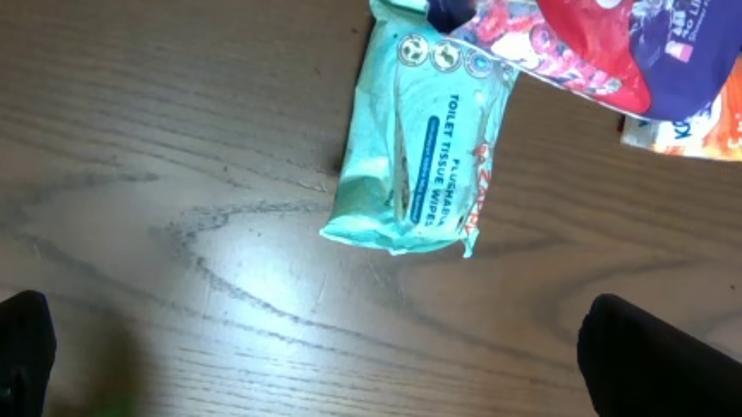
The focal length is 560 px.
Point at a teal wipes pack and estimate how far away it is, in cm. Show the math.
Location: (433, 88)
Opposite edges: (354, 111), (496, 139)
Apparent span = sqrt((496 - 354)^2 + (139 - 111)^2) = 145 px
Physical span: about 6.5 cm
Depth = focal length * physical span / apparent span = 560 * 6.5 / 145 = 25.1 cm
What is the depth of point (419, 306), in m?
0.311
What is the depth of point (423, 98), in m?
0.247
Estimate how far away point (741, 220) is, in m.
0.308
